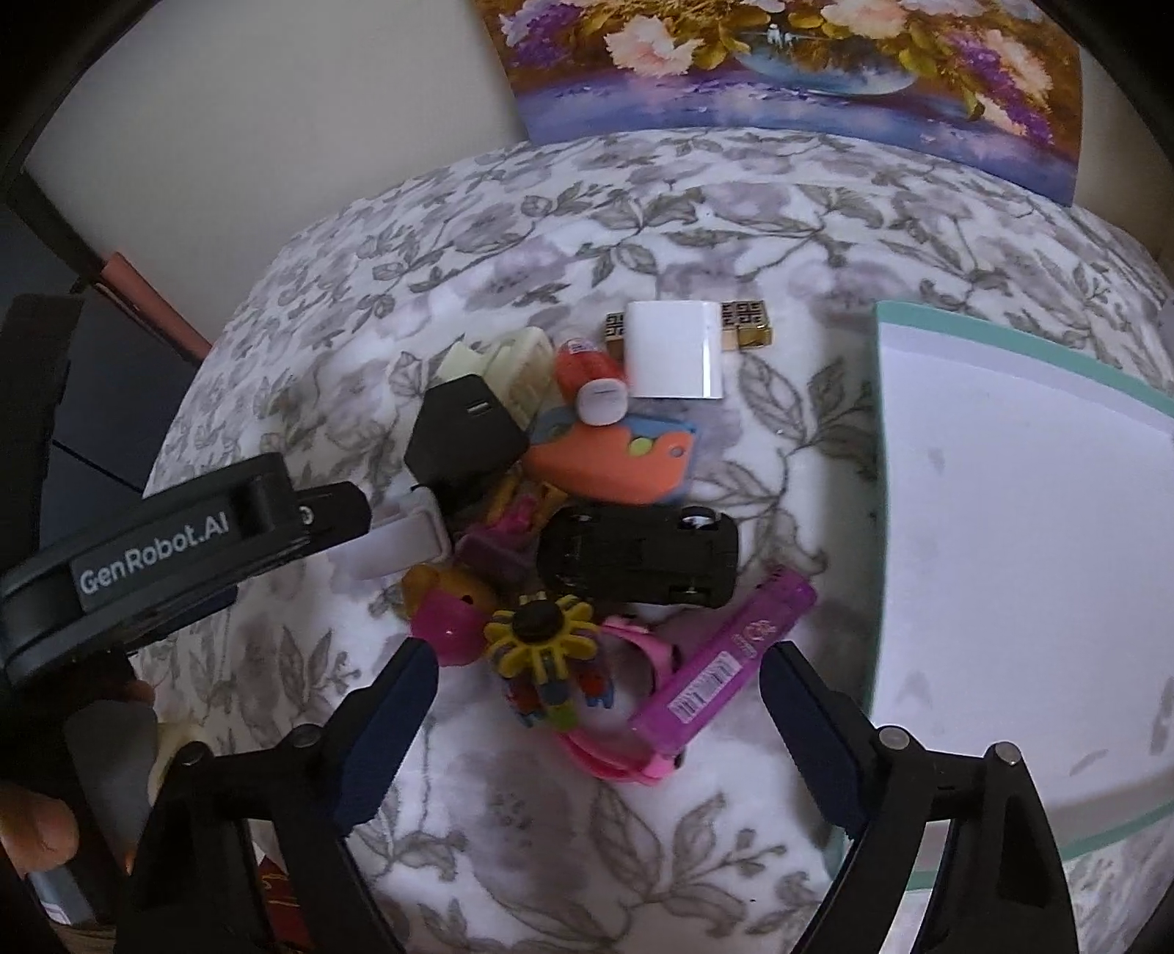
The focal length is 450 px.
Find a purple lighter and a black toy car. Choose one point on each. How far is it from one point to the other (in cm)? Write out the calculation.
Purple lighter: pixel (687, 704), depth ≈ 13.1 cm
Black toy car: pixel (596, 551), depth ≈ 16.4 cm
Offset across the image ≈ 5.4 cm
Depth offset = 16.4 − 13.1 = 3.3 cm
Total distance = √(offset across the image² + depth offset²) = √(5.4² + 3.3²) = 6.3 cm
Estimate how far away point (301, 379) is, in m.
0.307
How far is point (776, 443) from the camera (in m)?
0.182
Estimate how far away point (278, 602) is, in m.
0.232
